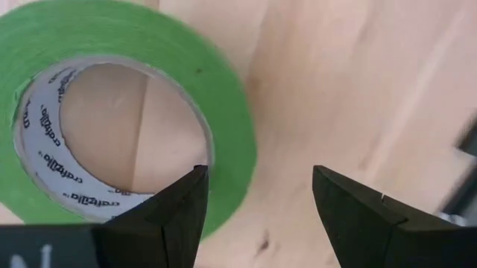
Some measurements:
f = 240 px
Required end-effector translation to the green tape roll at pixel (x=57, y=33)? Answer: 7.5 centimeters to the left, 6.1 centimeters up, 0.4 centimeters back
